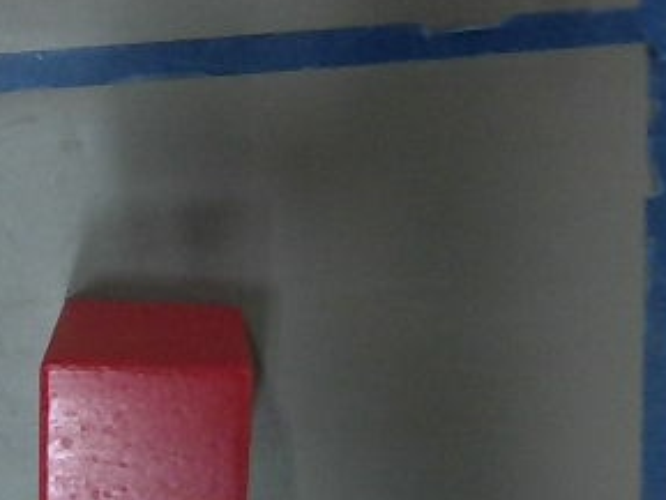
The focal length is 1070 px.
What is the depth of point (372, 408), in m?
0.29
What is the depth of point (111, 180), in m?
0.28
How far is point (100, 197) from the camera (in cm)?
27.6
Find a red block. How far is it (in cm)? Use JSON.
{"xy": [148, 457], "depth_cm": 24.2}
